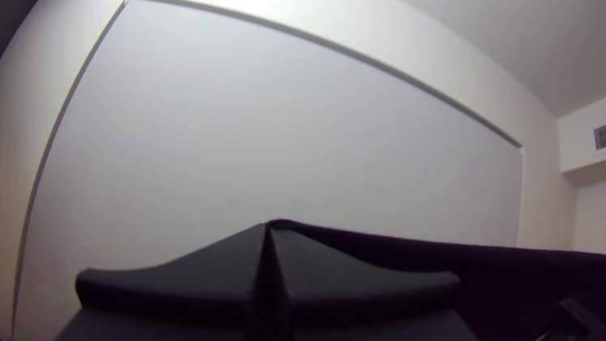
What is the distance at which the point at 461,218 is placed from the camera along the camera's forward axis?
898 millimetres

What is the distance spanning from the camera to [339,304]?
0.135ft

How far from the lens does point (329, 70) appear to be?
35.12 inches

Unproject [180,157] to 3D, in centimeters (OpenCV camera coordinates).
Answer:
(-34.5, -3.4, 73.7)

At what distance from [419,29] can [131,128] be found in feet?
3.904

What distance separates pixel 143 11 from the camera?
2.600 ft

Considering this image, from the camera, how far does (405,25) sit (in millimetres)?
1028

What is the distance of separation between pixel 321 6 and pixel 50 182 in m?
1.157

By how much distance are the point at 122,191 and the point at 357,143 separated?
2.361ft

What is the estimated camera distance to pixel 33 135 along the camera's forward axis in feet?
2.035

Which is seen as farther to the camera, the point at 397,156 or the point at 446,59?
the point at 446,59

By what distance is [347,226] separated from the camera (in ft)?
2.632

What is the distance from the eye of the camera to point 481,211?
3.046 feet

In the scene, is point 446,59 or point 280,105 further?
point 446,59

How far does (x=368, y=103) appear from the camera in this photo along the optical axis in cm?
89.8

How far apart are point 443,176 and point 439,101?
0.969ft

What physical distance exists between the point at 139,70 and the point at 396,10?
105.9 cm

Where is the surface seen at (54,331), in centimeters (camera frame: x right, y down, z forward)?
(-77.1, 55.0, 51.5)

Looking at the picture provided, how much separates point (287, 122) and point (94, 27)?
835mm

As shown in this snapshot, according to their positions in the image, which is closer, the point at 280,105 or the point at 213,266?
the point at 213,266

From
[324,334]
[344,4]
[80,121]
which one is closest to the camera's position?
[324,334]

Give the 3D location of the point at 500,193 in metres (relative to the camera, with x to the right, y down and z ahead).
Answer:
(0.851, 0.107, 0.974)

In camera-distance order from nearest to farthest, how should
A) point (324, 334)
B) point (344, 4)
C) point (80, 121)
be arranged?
point (324, 334)
point (80, 121)
point (344, 4)
